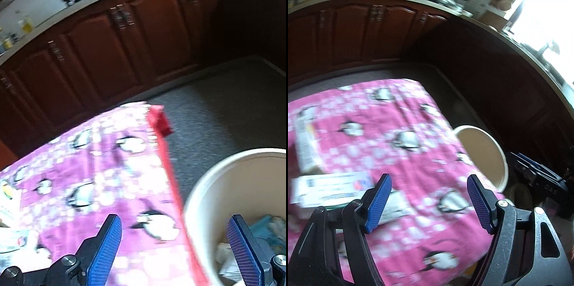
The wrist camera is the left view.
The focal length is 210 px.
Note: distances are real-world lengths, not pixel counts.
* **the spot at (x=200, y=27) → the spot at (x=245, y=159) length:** 44 in
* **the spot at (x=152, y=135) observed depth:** 14 in
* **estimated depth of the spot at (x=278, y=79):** 43 in
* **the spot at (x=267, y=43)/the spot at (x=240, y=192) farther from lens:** the spot at (x=267, y=43)
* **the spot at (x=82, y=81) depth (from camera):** 50 in
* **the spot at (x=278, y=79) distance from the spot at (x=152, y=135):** 47 in
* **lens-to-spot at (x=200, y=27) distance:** 45 in
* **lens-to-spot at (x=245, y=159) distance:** 13 in
